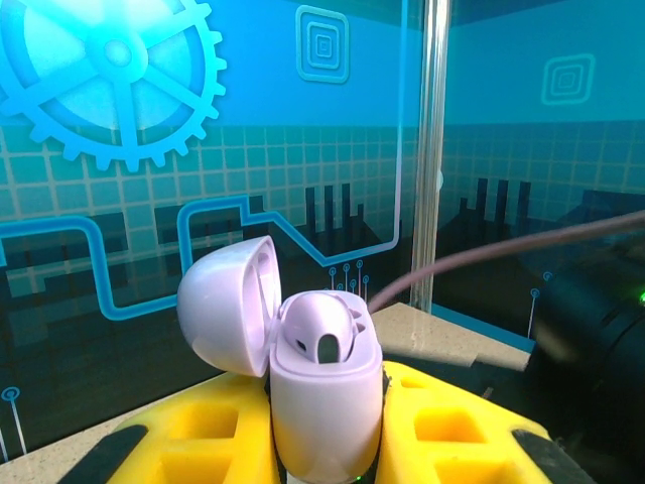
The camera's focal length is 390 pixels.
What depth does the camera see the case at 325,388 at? 6.2 cm
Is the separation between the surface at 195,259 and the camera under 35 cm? No
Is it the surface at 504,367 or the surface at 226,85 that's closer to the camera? The surface at 504,367
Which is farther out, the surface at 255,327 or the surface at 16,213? The surface at 16,213
